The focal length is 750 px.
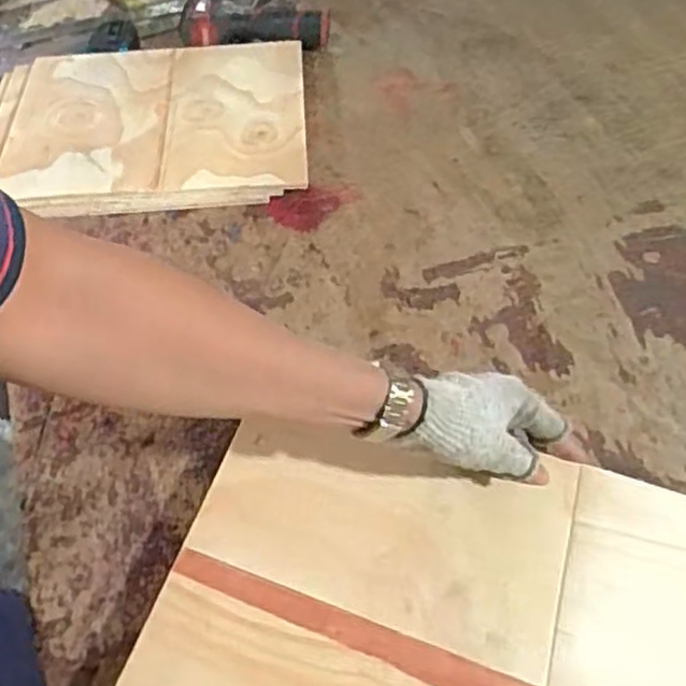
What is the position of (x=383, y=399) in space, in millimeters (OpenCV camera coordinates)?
(26, 34, 506)

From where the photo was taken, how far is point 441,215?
772mm

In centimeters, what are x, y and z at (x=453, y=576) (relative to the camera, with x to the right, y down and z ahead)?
(7.5, 15.8, 55.3)

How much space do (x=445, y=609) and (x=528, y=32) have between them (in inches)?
27.34

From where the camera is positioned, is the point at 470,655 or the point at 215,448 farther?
the point at 215,448

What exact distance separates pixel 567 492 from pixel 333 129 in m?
0.486

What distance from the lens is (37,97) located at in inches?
34.62

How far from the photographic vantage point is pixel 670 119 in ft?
2.683

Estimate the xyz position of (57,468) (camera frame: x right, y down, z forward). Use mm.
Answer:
(-241, 102, 637)

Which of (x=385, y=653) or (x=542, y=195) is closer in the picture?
(x=385, y=653)

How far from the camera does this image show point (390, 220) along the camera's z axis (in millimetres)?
770

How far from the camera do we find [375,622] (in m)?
0.540

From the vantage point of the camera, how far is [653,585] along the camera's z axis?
54.4 centimetres

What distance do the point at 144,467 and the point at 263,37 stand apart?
0.569m

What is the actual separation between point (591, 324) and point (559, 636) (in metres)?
0.277

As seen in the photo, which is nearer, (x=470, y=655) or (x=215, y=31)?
(x=470, y=655)

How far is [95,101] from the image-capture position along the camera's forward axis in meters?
0.859

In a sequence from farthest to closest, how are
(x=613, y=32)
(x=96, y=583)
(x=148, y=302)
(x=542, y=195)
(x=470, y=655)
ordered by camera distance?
(x=613, y=32)
(x=542, y=195)
(x=96, y=583)
(x=470, y=655)
(x=148, y=302)

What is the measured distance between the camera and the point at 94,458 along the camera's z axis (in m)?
0.642

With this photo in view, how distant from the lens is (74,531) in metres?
0.608

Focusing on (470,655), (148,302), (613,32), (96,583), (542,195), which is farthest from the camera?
(613,32)

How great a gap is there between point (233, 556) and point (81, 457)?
172 mm

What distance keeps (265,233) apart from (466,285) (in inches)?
8.32
